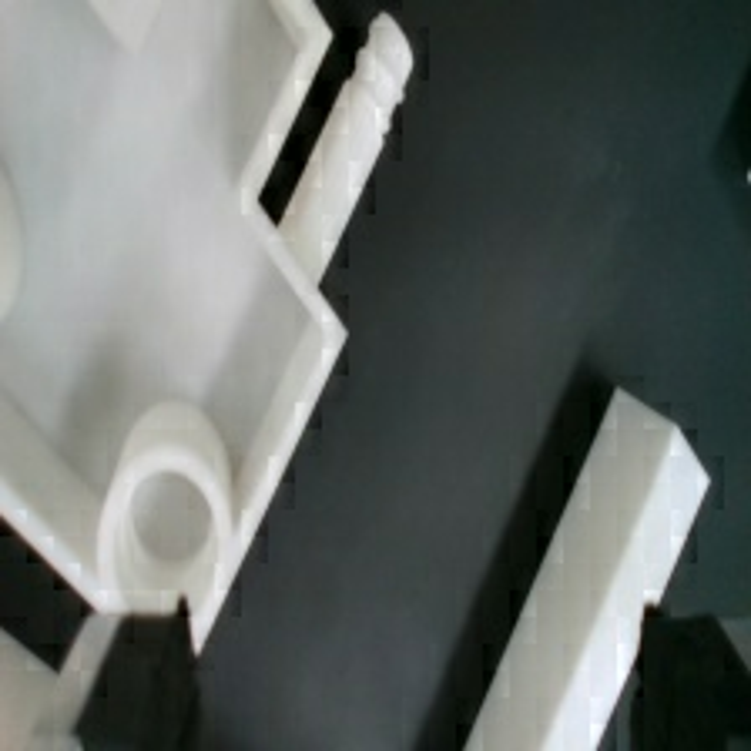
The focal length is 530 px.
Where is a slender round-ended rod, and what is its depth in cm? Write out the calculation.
Position in the image: (340, 152)
Endpoints: (320, 134), (374, 159)
Span in pixels = √((374 - 320)² + (159 - 134)²) = 60 px
True span ≈ 1.6 cm
Depth = focal length · true span / span in pixels = 530 · 1.6 / 60 = 14.1 cm
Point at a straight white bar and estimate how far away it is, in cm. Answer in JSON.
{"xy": [631, 538], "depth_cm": 18.1}
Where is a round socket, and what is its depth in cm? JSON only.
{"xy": [162, 511], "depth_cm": 16.2}
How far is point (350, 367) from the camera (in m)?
0.175
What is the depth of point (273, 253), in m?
0.135
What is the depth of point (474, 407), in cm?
19.0
